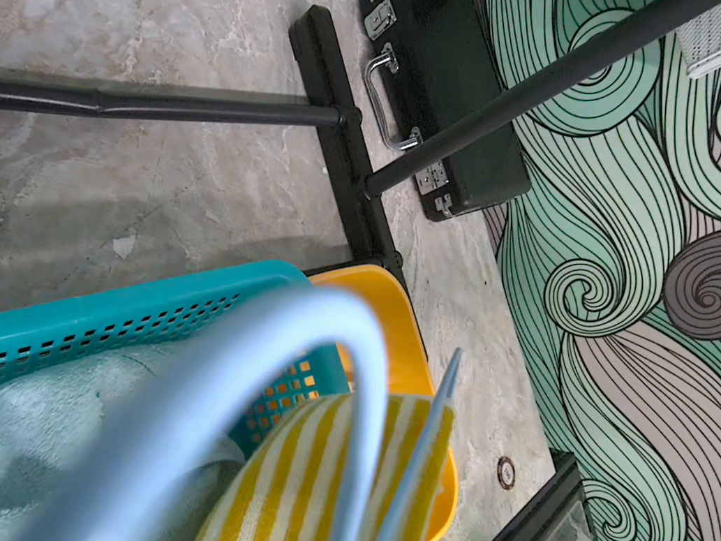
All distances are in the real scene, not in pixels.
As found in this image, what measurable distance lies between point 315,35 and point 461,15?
290 mm

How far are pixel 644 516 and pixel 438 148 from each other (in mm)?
640

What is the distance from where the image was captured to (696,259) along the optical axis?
25.85 inches

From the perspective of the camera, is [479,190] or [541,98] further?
[479,190]

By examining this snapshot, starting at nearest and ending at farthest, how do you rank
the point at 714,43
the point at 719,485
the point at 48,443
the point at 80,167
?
the point at 48,443 → the point at 80,167 → the point at 714,43 → the point at 719,485

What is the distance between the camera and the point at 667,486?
2.308ft

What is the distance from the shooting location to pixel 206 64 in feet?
1.488

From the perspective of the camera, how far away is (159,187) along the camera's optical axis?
0.385 meters

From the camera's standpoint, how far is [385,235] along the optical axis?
51.9cm

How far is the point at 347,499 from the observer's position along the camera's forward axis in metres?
0.086

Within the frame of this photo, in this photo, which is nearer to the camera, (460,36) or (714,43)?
(714,43)

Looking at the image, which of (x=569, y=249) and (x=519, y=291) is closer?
(x=569, y=249)

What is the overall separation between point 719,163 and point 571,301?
9.31 inches

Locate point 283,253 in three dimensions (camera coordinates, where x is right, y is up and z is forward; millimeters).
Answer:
(-78, 13, 461)

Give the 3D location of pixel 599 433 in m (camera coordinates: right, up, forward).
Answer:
(0.370, -0.242, 0.756)

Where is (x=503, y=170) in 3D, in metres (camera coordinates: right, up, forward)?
(0.197, 0.127, 0.699)

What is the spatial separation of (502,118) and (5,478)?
409 mm

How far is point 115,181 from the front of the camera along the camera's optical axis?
1.181ft

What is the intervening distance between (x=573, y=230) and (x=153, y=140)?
608mm

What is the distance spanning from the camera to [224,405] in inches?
1.91

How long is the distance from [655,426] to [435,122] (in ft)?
1.694

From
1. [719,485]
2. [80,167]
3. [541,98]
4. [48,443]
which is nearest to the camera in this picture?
[48,443]

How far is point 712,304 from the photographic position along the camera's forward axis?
651 mm
